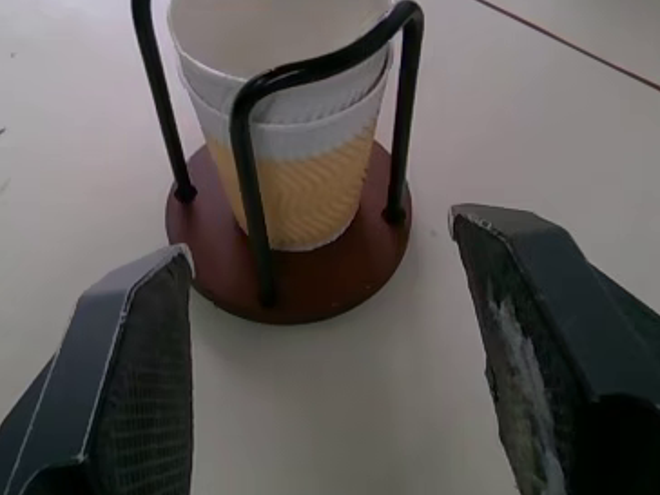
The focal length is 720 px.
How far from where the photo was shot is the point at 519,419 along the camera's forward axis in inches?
3.17

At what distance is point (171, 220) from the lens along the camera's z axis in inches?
10.98

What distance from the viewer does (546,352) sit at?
71 mm

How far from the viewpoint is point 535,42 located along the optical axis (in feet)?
1.208

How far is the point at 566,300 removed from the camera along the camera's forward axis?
2.84 inches

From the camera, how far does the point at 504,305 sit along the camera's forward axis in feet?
0.269

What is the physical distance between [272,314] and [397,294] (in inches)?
1.87

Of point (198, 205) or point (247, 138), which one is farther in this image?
point (198, 205)

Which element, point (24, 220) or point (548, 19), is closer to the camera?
point (24, 220)

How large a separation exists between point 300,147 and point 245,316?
0.074 m

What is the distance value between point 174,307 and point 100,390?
1.05 inches

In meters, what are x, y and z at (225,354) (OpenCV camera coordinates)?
(-0.037, 0.037, 0.251)

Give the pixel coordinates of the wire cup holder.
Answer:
(283,254)

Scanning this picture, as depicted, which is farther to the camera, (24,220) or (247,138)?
(24,220)

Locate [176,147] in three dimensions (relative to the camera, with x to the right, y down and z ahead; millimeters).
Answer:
(-57, -37, 258)

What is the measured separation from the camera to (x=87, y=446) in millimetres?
62

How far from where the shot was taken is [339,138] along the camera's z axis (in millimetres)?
217
